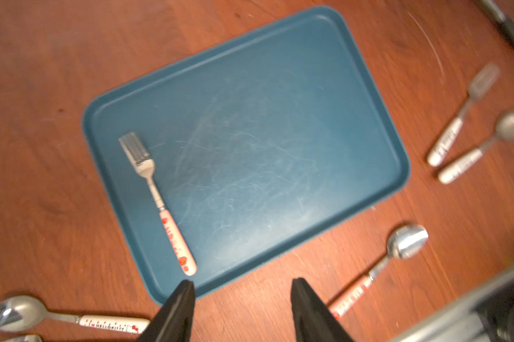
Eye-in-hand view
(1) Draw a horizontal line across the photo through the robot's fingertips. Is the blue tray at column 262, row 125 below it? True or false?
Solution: False.
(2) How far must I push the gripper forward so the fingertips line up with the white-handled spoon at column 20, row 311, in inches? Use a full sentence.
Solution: Only counting the approach direction, the white-handled spoon at column 20, row 311 is forward of the fingertip plane by 2.7 inches.
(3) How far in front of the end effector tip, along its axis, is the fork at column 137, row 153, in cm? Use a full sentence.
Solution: In the gripper's forward direction, the gap from the tips to the fork at column 137, row 153 measures 16.8 centimeters.
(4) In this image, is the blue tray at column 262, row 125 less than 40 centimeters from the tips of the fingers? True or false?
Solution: True
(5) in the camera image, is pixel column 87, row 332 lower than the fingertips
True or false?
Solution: True.
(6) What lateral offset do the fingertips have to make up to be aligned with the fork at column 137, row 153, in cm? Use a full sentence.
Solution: In the left-right direction, the fork at column 137, row 153 is displaced from the claw by 13.7 centimeters left.
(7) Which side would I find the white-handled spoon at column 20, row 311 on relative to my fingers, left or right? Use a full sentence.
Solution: With respect to the fingers, the white-handled spoon at column 20, row 311 is located on the left.
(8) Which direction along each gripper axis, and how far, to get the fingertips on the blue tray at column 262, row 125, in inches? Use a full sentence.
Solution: Measured from the fingertips in gripper coordinates, the blue tray at column 262, row 125 lies 1.0 inches right, 1.0 inches up and 7.9 inches forward.
